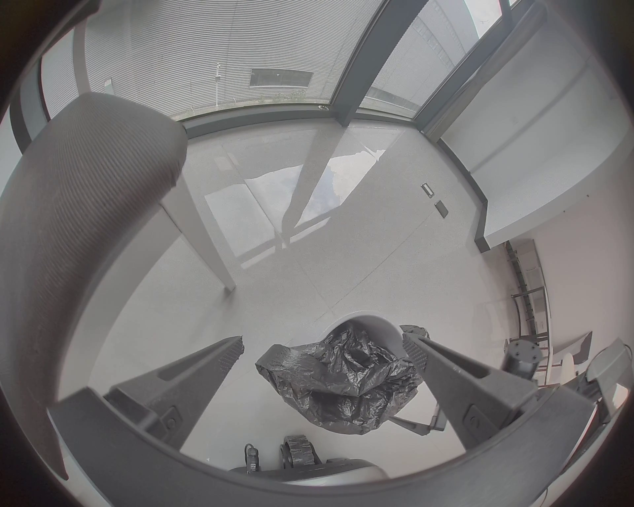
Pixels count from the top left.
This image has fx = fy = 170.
sensor-to-spot at x=383, y=192 distance:
83.4 centimeters
range to the spot at x=369, y=392:
28.2 centimeters
the spot at x=444, y=230 to the spot at x=264, y=178 dist:
111.0 centimeters
the spot at x=269, y=319 depth value:
45.6 centimeters
3D dist the spot at x=369, y=392 to the spot at x=308, y=318:
26.8 centimeters
